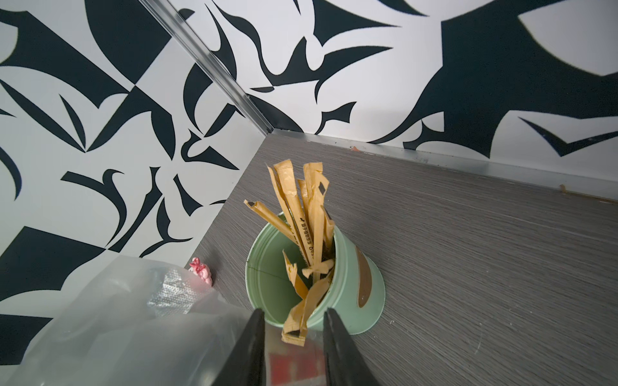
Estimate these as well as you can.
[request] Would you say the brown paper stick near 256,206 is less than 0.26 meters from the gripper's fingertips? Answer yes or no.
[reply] Yes
